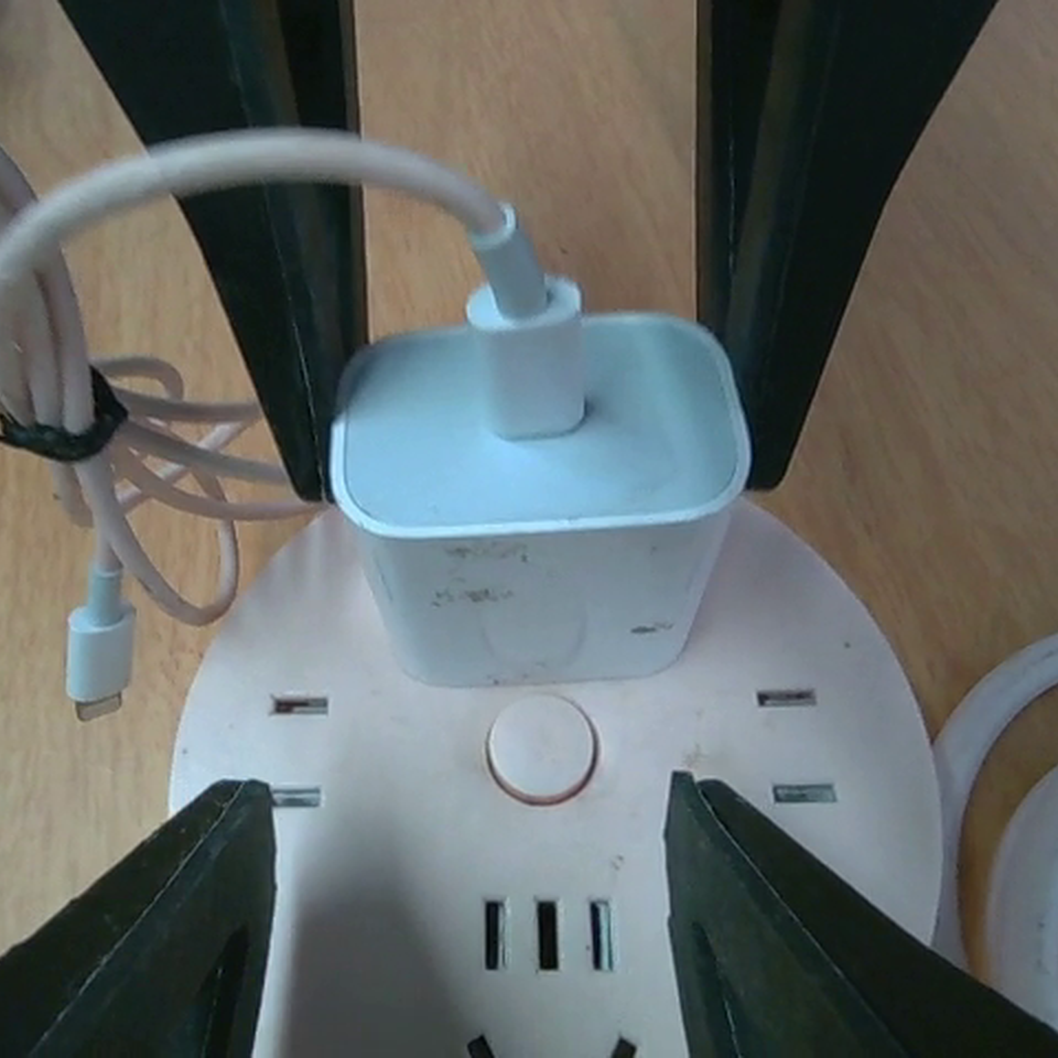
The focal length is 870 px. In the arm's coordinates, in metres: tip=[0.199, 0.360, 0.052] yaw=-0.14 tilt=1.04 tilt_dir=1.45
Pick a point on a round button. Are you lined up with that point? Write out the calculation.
Round button: pixel (543, 743)
Going straight down, the gripper lands at: (471, 859)
Offset right in the picture ≈ 0.009 m
Offset up in the picture ≈ 0.014 m
Picture right, in the arm's axes = (cos(yaw), sin(yaw)) = (cos(-0.14), sin(-0.14)) = (0.990, -0.140)
Picture up, in the arm's axes = (-sin(yaw), cos(yaw)) = (0.140, 0.990)
Move = offset right × picture right + offset up × picture up = 0.009 × (0.990, -0.140) + 0.014 × (0.140, 0.990) = (0.011, 0.013) m
Goal = tip + move = (0.199, 0.360) + (0.011, 0.013) = (0.210, 0.373) m
Distance to move = √(0.011² + 0.013²) = 0.017 m
Lined up (within 0.02 m)? 0.017 < 0.02, so yes
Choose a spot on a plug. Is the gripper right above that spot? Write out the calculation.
Plug: pixel (102, 627)
Going straight down, the gripper lands at: (471, 859)
Offset right in the picture ≈ -0.049 m
Offset up in the picture ≈ 0.027 m
Picture right, in the arm's axes = (cos(yaw), sin(yaw)) = (cos(-0.14), sin(-0.14)) = (0.990, -0.140)
Picture up, in the arm's axes = (-sin(yaw), cos(yaw)) = (0.140, 0.990)
Move = offset right × picture right + offset up × picture up = -0.049 × (0.990, -0.140) + 0.027 × (0.140, 0.990) = (-0.045, 0.034) m
Goal = tip + move = (0.199, 0.360) + (-0.045, 0.034) = (0.154, 0.394) m
Distance to move = √((-0.045)² + 0.034²) = 0.056 m
Lined up (within 0.02 m)? 0.056 ≥ 0.02, so no
